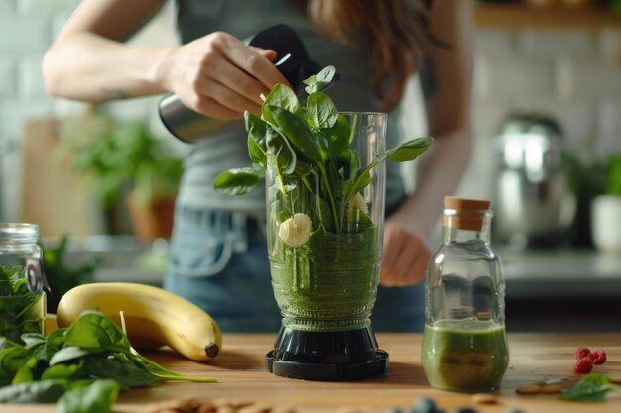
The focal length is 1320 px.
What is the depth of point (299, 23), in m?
1.640
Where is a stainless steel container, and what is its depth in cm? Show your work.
Location: (532, 183)
Opposite edges: (529, 114), (536, 247)
Span in pixels = √((536 − 529)² + (247 − 114)²) = 133 px
Real span ≈ 26.6 cm
Distance = focal length × real span / span in pixels = 1320 × 26.6 / 133 = 264.0 cm
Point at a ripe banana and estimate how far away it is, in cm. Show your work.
Location: (146, 316)
Opposite edges: (64, 294), (221, 338)
Span in pixels = √((221 − 64)² + (338 − 294)²) = 163 px
Real span ≈ 16.2 cm
Distance = focal length × real span / span in pixels = 1320 × 16.2 / 163 = 131.2 cm
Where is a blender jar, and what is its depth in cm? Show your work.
Location: (327, 263)
Opposite edges: (317, 378), (341, 113)
Span in pixels = √((341 − 317)² + (378 − 113)²) = 266 px
Real span ≈ 24.5 cm
Distance = focal length × real span / span in pixels = 1320 × 24.5 / 266 = 121.6 cm
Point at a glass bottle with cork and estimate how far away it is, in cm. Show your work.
Location: (464, 303)
Opposite edges: (464, 390), (466, 198)
Span in pixels = √((466 − 464)² + (390 − 198)²) = 192 px
Real span ≈ 17.1 cm
Distance = focal length × real span / span in pixels = 1320 × 17.1 / 192 = 117.6 cm
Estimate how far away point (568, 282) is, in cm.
227.5
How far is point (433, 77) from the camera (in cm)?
174.1
